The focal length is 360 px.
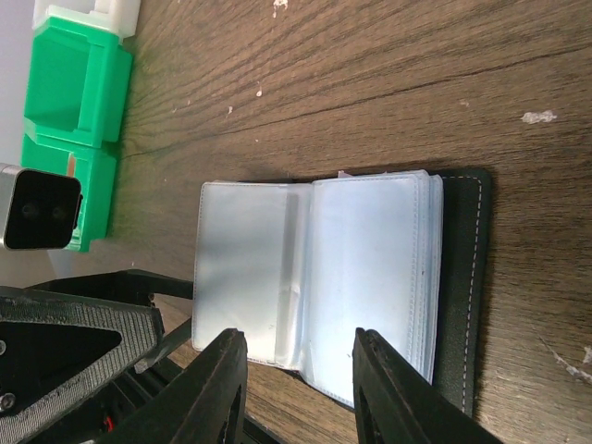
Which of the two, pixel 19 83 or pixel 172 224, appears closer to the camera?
pixel 172 224

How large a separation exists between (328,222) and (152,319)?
0.091 m

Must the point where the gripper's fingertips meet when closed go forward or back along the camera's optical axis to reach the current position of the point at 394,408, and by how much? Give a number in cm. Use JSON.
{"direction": "back", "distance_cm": 3.3}

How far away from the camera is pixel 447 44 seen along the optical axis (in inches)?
5.50

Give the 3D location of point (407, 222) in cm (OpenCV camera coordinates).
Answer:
(4.2, 0.0, 13.4)

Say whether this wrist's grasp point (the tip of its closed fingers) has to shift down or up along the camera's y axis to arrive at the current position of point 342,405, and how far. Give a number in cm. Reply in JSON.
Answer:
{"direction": "down", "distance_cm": 5.1}

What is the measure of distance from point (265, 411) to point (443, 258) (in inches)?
5.61

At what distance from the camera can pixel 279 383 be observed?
0.656 feet

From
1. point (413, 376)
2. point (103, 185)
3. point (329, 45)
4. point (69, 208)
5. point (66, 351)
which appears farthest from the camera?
point (103, 185)

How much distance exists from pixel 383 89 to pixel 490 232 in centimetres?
7.8

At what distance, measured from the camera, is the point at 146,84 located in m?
0.377

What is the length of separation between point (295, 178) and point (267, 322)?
79 millimetres

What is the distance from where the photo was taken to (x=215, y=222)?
20.2 centimetres

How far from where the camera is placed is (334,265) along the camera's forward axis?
15.9cm

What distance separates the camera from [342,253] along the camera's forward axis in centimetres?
15.5

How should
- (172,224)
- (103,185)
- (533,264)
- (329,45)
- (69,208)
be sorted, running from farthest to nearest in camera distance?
(103,185)
(172,224)
(69,208)
(329,45)
(533,264)

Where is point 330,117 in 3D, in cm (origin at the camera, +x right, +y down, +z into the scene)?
(1.8, -5.3, 18.2)

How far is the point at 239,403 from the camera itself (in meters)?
0.089

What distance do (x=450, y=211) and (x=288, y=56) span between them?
0.136m

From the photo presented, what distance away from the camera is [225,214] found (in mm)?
201

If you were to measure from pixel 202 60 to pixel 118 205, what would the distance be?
0.709 feet

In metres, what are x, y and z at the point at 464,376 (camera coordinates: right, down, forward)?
(0.059, 0.053, 0.123)

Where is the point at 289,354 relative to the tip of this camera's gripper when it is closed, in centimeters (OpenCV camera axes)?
(-0.4, 3.3, 8.9)

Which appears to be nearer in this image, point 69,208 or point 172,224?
point 69,208

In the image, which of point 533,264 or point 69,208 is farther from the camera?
point 69,208

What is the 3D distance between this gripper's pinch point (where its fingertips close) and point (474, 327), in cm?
6.6

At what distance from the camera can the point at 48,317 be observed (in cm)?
15.6
